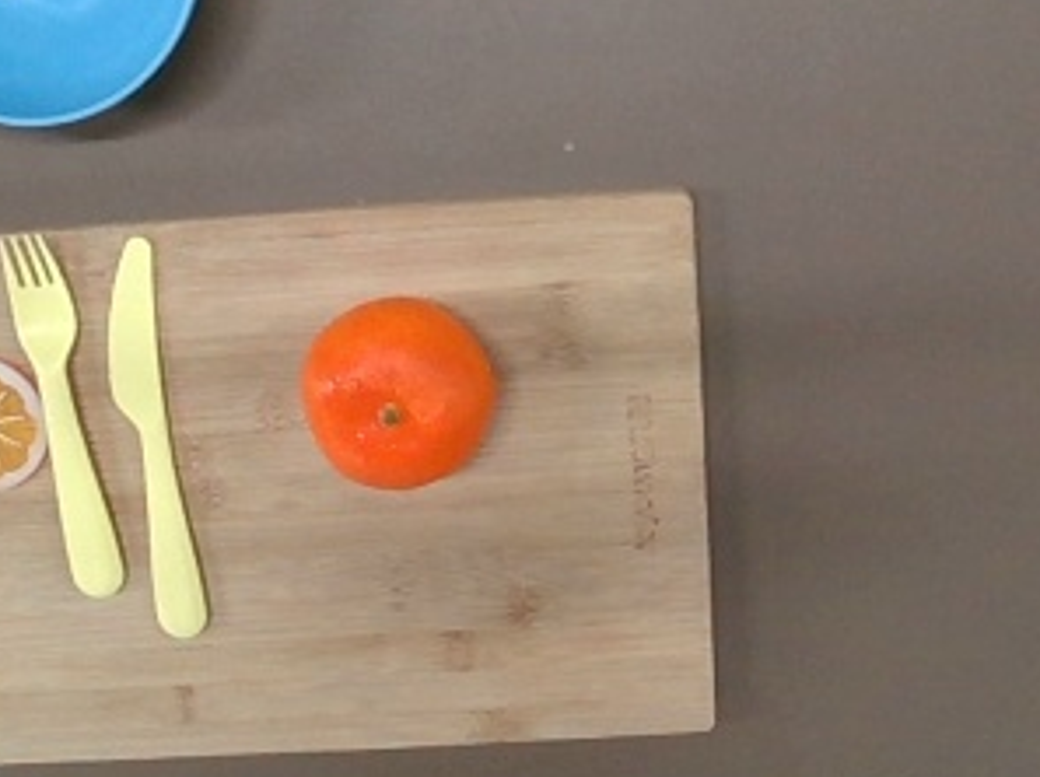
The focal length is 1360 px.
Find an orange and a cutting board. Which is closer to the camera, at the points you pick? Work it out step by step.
Orange: pixel (400, 379), depth: about 51.2 cm
Cutting board: pixel (516, 596), depth: about 58.5 cm
Comparison: 51.2 < 58.5
Answer: orange
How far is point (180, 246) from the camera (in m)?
0.560
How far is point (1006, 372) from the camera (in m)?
0.573
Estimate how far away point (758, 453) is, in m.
0.582
